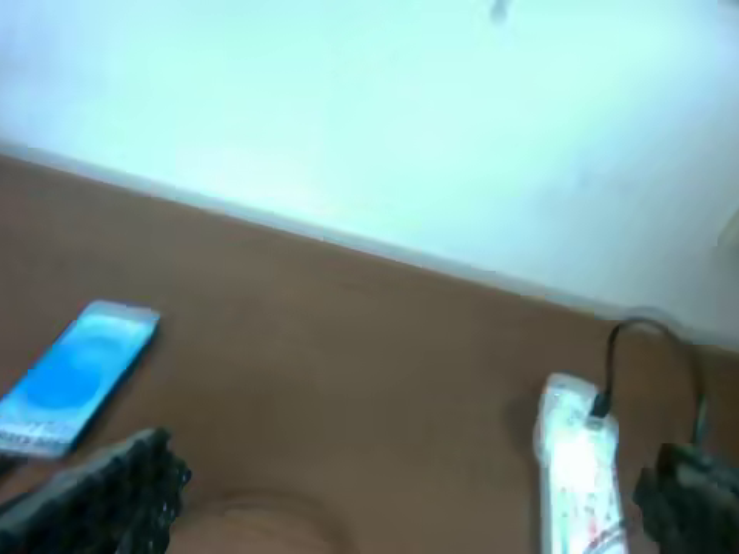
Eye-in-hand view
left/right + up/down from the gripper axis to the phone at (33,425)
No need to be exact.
left: 12 in; down: 8 in
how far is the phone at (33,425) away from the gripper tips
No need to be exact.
17 in
